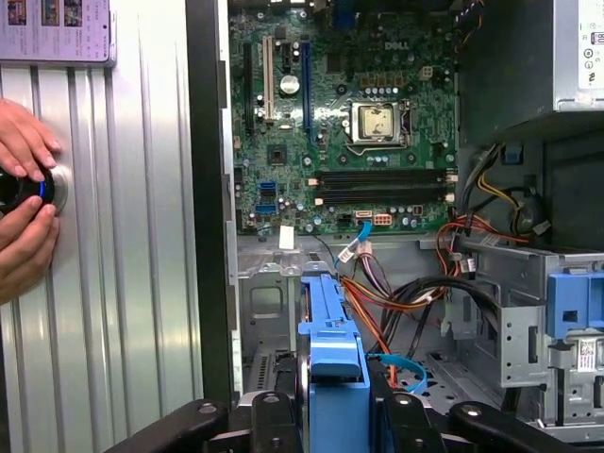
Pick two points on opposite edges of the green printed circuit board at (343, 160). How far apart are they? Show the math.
True size ≈ 21.7 cm
Edge pixels: (342, 30), (344, 232)
Size in the image = √((344 − 342)² + (232 − 30)²) = 202 px
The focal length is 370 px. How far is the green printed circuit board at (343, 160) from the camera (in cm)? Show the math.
Distance from the camera = focal length × true size ÷ size in the image = 370 × 21.7 ÷ 202 = 39.7 cm
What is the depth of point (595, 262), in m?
0.27
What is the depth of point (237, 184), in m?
0.40
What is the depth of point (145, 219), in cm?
41.8
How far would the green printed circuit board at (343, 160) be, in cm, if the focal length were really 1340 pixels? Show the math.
Distance from the camera = focal length × true size ÷ size in the image = 1340 × 21.7 ÷ 202 = 144.0 cm
